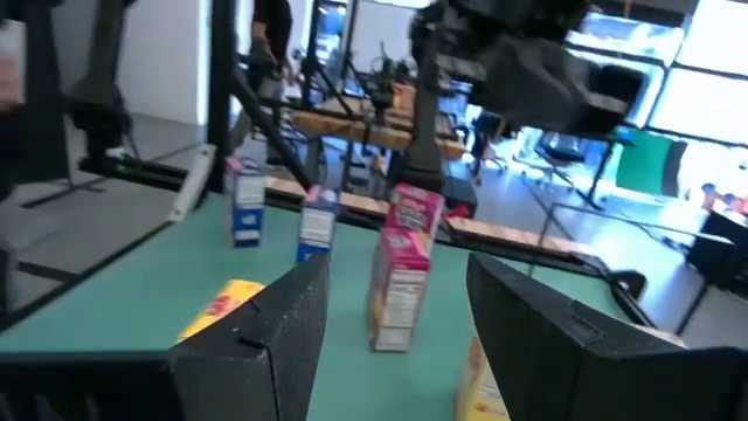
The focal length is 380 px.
Based on the photo, the length of the blue box @ (242,183) is estimated at 5.3 inches.
Measured end to end, the pink Raisin Bran cereal box @ (401,268) is approximately 5.4 inches.
Edge to edge, the blue box @ (242,183) spans 2.1 inches.
The estimated depth of the yellow box @ (240,290) from the camera is 11.0 inches.
Straight-line distance, the pink Raisin Bran cereal box @ (401,268) to the yellow box @ (240,290): 6.4 inches.
